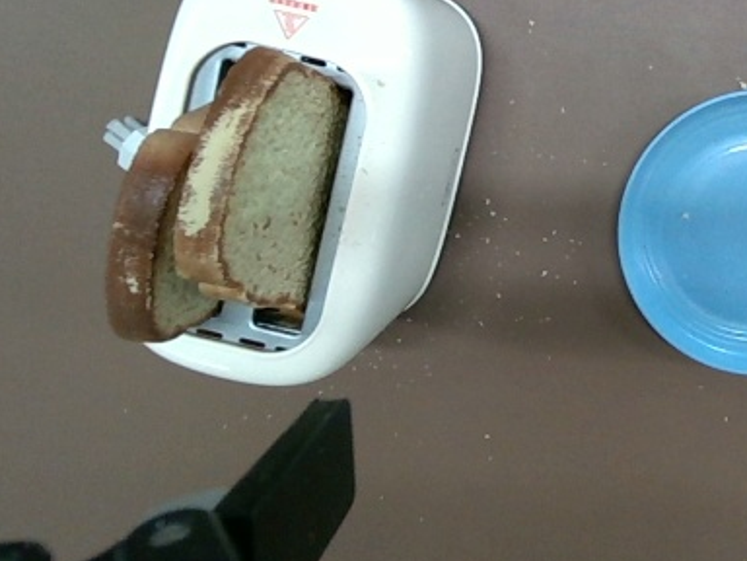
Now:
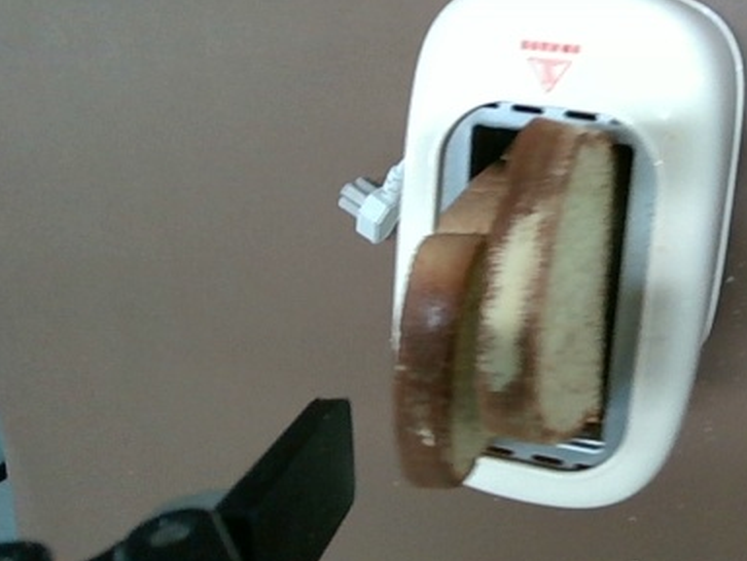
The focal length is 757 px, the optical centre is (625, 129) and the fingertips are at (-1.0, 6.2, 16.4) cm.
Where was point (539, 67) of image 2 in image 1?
[283, 18]
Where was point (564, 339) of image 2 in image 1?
[262, 218]
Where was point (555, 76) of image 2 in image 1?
[295, 27]
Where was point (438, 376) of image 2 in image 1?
[149, 235]
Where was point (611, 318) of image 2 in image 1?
[321, 228]
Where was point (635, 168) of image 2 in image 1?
[352, 108]
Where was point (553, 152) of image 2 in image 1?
[265, 69]
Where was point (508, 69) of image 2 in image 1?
[256, 16]
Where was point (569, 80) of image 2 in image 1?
[305, 31]
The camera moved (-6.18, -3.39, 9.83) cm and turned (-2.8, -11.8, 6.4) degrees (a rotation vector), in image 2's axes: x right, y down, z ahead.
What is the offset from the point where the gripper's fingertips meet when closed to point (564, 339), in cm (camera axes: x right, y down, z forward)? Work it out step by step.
Match in image 1: (262, 218)
Lens distortion: small
Corrected for the turn = (262, 218) rotated by (2.8, 11.8, -6.4) degrees = (449, 204)
Parallax in y = 204 - 339 = -135 px
Pixels from centre = 204 - 129 = 75 px
Depth = (focal length * move down - pixels from centre * move ahead) / parallax = (757 * (-3.39) - 75 * 9.83) / (-135) = (-2566.23 - 737.25) / (-135) = -3303.48 / (-135) = 24.5 cm
Right of the camera = (x - centre x) * depth / focal length = (564 - 625) * 24.5 / 757 = -2.0 cm
Down from the camera = (y - centre y) * depth / focal length = (339 - 129) * 24.5 / 757 = 6.8 cm
From the fingertips = (right, down, depth) - fingertips = (-2.0, 6.8, 24.5) - (-1.0, 6.2, 16.4) = (-1.0, 0.6, 8.1) cm
Between the fingers? no
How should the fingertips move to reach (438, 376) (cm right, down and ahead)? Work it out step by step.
Match in image 1: (149, 235)
Lens distortion: small
Corrected for the turn = (149, 235) rotated by (2.8, 11.8, -6.4) degrees = (357, 228)
Parallax in y = 228 - 376 = -148 px
Pixels from centre = 228 - 129 = 99 px
Depth = (focal length * move down - pixels from centre * move ahead) / parallax = (757 * (-3.39) - 99 * 9.83) / (-148) = (-2566.23 - 973.17) / (-148) = -3539.4 / (-148) = 23.9 cm
Right of the camera = (x - centre x) * depth / focal length = (438 - 625) * 23.9 / 757 = -5.9 cm
Down from the camera = (y - centre y) * depth / focal length = (376 - 129) * 23.9 / 757 = 7.8 cm
From the fingertips = (right, down, depth) - fingertips = (-5.9, 7.8, 23.9) - (-1.0, 6.2, 16.4) = (-4.9, 1.6, 7.5) cm
Between the fingers? no
